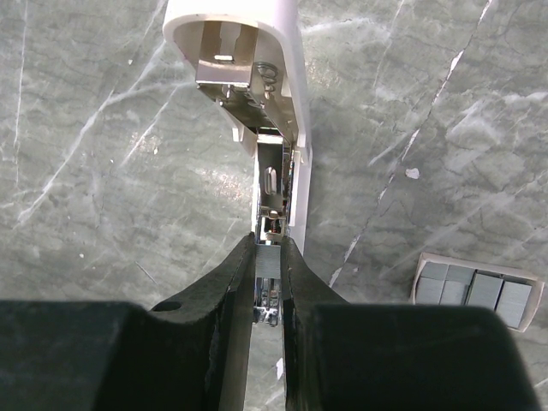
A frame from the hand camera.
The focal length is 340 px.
How far from the camera would you say pixel [497, 35] is? A rough figure will do. Say it as you would aloud. six inches
From the camera, how far is the staples at pixel [267, 261]? A rough figure will do. Say it as you would aloud. six inches
Estimate depth: pixel [347, 83]. A rough figure will do. Say it as you would aloud. seven inches
distance from camera to the white stapler at pixel [258, 95]? A rough figure will do. Say it as you would aloud. three inches
How far does the camera sit from pixel [218, 81]? A rough figure will do. Say it as you would aloud. three inches
closest to cam between pixel [50, 262] and pixel [229, 166]? pixel [229, 166]
